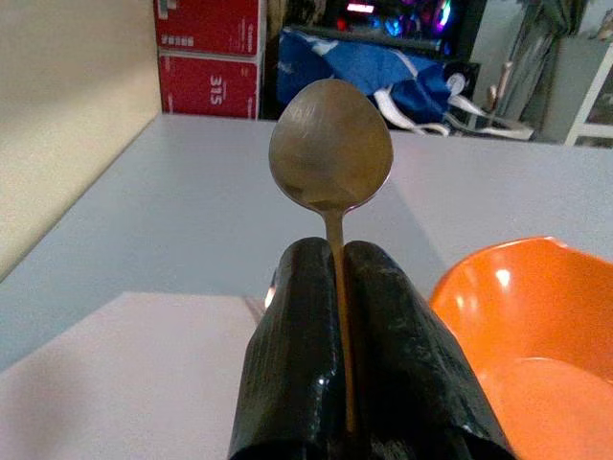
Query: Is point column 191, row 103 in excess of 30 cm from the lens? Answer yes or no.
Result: yes
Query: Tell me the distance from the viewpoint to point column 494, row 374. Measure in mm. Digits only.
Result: 208
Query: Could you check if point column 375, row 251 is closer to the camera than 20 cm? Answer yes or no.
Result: yes
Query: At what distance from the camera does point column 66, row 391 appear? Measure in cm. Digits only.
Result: 19.3
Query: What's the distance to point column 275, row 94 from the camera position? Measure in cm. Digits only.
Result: 73.1
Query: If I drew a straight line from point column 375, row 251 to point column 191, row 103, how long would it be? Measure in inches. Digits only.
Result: 23.5
